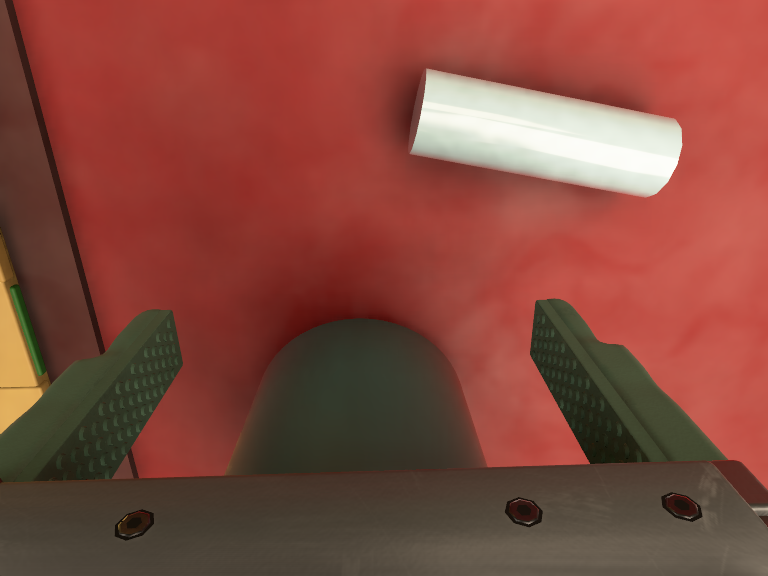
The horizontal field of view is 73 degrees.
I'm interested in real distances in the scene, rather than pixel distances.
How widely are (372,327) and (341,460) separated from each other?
7.3 cm

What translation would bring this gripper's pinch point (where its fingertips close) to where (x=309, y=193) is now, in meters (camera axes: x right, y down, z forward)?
(-0.018, -0.048, 0.022)

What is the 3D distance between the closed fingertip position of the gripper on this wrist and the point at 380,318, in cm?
4.3

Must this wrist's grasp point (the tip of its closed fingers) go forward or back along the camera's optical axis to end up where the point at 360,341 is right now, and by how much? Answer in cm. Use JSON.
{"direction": "forward", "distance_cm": 1.9}

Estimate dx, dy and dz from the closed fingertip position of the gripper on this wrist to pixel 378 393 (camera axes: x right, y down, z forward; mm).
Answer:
(7, 17, -10)

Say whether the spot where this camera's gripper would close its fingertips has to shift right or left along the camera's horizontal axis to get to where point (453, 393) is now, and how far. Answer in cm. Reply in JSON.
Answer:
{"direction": "right", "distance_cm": 3.3}

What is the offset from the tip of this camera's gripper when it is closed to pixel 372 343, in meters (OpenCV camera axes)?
(0.005, 0.006, 0.019)

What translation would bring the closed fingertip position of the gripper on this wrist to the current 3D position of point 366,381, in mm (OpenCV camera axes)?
(3, 15, -5)

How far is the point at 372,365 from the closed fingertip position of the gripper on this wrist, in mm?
13

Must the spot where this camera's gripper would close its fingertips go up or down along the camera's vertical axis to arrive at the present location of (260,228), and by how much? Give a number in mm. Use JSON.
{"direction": "up", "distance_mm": 36}

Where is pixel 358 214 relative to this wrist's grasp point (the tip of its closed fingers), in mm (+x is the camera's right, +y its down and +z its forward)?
(-1, -41, 25)

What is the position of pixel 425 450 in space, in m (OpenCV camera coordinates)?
(0.011, 0.042, 0.135)

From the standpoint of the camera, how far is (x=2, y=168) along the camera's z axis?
0.574ft

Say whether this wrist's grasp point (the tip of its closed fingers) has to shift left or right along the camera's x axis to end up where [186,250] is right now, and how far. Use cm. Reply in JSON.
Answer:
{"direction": "left", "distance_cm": 6.5}

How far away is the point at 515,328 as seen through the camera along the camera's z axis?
0.208m

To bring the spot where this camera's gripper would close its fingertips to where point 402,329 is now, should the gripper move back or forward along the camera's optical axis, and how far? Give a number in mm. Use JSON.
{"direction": "forward", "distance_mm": 36}

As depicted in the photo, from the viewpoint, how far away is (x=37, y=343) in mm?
197

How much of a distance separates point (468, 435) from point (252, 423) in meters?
0.068

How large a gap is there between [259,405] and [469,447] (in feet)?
0.228

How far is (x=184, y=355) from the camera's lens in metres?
0.210
